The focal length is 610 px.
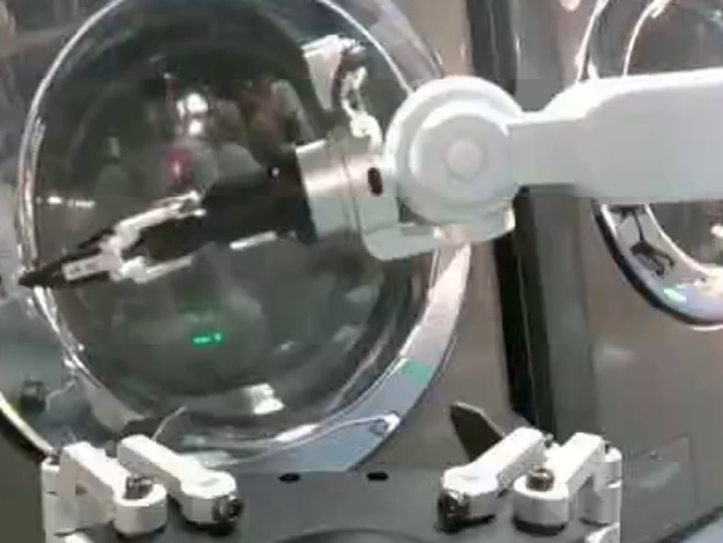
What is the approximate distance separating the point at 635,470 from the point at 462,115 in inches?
28.04

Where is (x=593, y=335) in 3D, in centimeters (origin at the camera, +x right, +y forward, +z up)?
(30.6, 84.8, -8.6)

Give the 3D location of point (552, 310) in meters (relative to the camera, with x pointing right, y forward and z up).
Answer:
(0.245, 0.818, -0.050)

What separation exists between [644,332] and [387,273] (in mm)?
450

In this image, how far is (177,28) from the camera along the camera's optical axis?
0.551 m

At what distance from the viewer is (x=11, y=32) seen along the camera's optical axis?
0.461 m

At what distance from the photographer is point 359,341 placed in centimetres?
65.8

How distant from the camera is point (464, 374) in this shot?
778 millimetres

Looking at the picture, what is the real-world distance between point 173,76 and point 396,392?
39.1 centimetres

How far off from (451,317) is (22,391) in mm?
428

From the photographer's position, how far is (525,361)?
824 mm

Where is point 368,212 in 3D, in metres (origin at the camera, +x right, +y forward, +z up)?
(0.004, 0.420, 0.040)

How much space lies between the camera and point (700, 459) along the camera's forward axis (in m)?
0.978

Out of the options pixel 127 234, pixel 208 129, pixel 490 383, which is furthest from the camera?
pixel 490 383

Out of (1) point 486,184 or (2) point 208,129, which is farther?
(2) point 208,129

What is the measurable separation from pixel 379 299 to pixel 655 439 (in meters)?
0.522

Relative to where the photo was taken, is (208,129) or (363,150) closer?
(363,150)

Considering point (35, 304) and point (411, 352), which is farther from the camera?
point (411, 352)

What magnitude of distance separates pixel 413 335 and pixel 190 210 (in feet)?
1.056

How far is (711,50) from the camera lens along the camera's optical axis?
0.992 meters

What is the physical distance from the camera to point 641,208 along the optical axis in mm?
880

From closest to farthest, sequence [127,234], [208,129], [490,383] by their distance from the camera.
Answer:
[127,234], [208,129], [490,383]

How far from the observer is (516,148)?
0.387 metres
